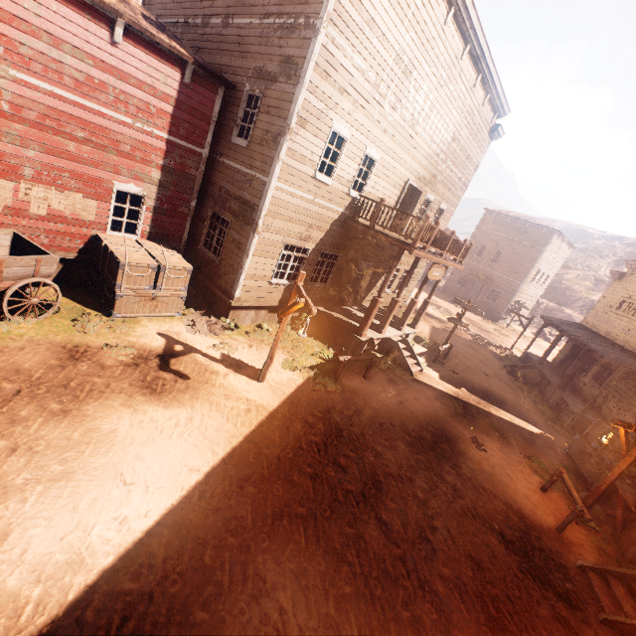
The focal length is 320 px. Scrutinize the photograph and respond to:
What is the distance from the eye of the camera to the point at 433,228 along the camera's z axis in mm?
11438

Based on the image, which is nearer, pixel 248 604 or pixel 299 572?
pixel 248 604

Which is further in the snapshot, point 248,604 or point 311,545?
point 311,545

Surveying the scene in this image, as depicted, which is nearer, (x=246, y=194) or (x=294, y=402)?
(x=294, y=402)

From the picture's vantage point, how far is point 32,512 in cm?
434

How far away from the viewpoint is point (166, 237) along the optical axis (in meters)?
11.0

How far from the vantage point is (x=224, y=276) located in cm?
1098

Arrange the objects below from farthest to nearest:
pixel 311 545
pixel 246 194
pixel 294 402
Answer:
pixel 246 194 → pixel 294 402 → pixel 311 545

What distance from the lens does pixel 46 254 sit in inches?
299

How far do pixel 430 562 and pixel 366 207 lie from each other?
10.7 m

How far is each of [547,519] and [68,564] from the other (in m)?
10.5

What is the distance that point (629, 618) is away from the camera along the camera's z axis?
6129 millimetres

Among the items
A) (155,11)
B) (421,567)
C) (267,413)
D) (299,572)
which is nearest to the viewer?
(299,572)

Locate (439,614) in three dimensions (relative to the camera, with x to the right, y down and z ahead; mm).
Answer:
(1993, 4857, 5207)

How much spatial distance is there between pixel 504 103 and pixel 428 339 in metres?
13.0

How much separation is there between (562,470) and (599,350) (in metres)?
8.88

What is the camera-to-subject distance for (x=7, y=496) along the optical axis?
4391mm

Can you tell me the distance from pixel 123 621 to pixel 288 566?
2.22 meters

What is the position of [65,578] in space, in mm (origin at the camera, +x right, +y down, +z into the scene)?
(-3074, 3171, 3865)

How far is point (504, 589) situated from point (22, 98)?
14454mm

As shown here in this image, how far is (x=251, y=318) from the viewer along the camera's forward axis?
11.9 m

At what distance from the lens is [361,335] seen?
12469 mm

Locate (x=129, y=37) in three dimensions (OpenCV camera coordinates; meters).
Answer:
(-4.66, -6.95, 7.88)
